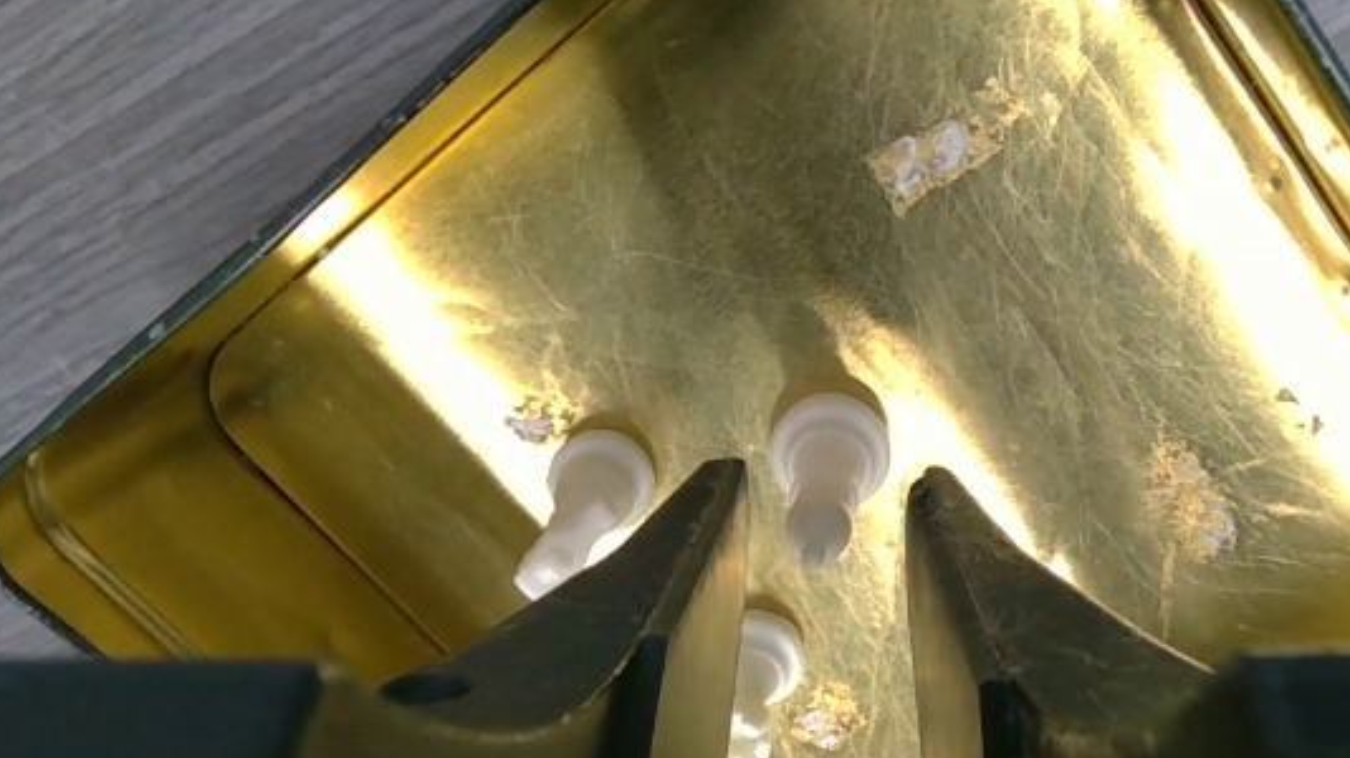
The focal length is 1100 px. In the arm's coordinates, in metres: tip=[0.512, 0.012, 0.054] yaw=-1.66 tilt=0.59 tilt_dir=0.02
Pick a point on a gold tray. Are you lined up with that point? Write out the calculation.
Gold tray: pixel (911, 132)
Spot straight below the gripper: (830, 430)
Error right in the image ~ 0.012 m
Error up in the image ~ 0.045 m
Image right, in the arm's axes = (cos(yaw), sin(yaw)) = (cos(-1.66), sin(-1.66)) = (-0.089, -0.996)
Image up, in the arm's axes = (-sin(yaw), cos(yaw)) = (0.996, -0.089)
Move = error right * image right + error up * image up = 0.012 * (-0.089, -0.996) + 0.045 * (0.996, -0.089) = (0.044, -0.016) m
New position = tip + move = (0.512, 0.012) + (0.044, -0.016) = (0.556, -0.004) m
Length of the move = sqrt(0.044**2 + (-0.016)**2) = 0.047 m
Lined up (within 0.02 m)? 0.047 >= 0.02, so no
